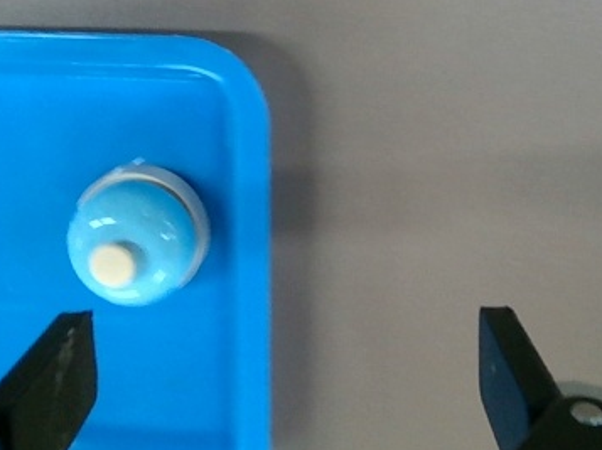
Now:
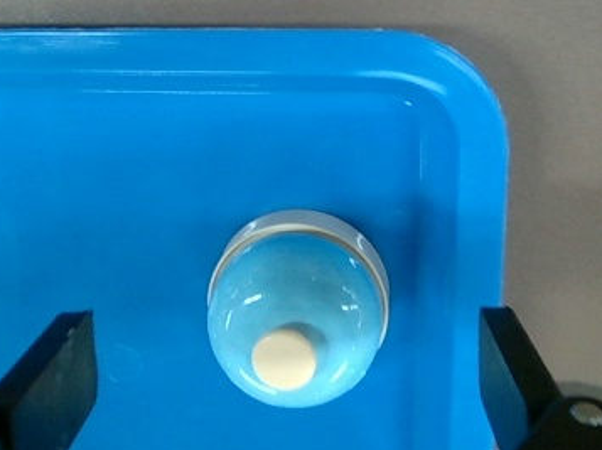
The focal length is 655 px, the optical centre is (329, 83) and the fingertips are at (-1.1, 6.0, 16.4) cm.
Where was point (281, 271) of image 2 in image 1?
[119, 205]
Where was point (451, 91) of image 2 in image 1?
[228, 81]
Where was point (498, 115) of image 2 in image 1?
[261, 99]
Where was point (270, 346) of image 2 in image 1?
[103, 255]
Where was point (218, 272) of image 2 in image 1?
[79, 206]
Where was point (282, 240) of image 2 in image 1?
[124, 184]
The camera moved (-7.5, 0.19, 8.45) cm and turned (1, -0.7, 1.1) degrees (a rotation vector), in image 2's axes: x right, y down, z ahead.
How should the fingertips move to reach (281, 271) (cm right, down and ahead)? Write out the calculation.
Same point in image 1: (119, 205)
Lens distortion: small
Corrected for the turn = (119, 205) rotated by (-1, 0.7, -1.1) degrees = (130, 220)
Shift in x = 130 - 281 = -151 px
Pixels from centre = 130 - 329 = -199 px
Depth = (focal length * move right - pixels from centre * move ahead) / shift = (655 * (-7.5) - (-199) * 8.45) / (-151) = (-4912.5 - (-1681.55)) / (-151) = -3230.95 / (-151) = 21.4 cm
Right of the camera = (x - centre x) * depth / focal length = (281 - 329) * 21.4 / 655 = -1.6 cm
Down from the camera = (y - centre y) * depth / focal length = (271 - 83) * 21.4 / 655 = 6.1 cm
From the fingertips = (right, down, depth) - fingertips = (-1.6, 6.1, 21.4) - (-1.1, 6.0, 16.4) = (-0.5, 0.1, 5.0) cm
Would closing now pinch that exact spot? no
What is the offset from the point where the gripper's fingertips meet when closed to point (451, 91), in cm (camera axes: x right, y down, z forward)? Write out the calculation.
Same point in image 1: (228, 81)
Lens distortion: small
Corrected for the turn = (228, 81) rotated by (-1, 0.7, -1.1) degrees = (236, 94)
Shift in x = 236 - 451 = -215 px
Pixels from centre = 236 - 329 = -93 px
Depth = (focal length * move right - pixels from centre * move ahead) / shift = (655 * (-7.5) - (-93) * 8.45) / (-215) = (-4912.5 - (-785.85)) / (-215) = -4126.65 / (-215) = 19.2 cm
Right of the camera = (x - centre x) * depth / focal length = (451 - 329) * 19.2 / 655 = 3.6 cm
Down from the camera = (y - centre y) * depth / focal length = (91 - 83) * 19.2 / 655 = 0.2 cm
From the fingertips = (right, down, depth) - fingertips = (3.6, 0.2, 19.2) - (-1.1, 6.0, 16.4) = (4.7, -5.8, 2.8) cm
Would closing now pinch that exact spot? no
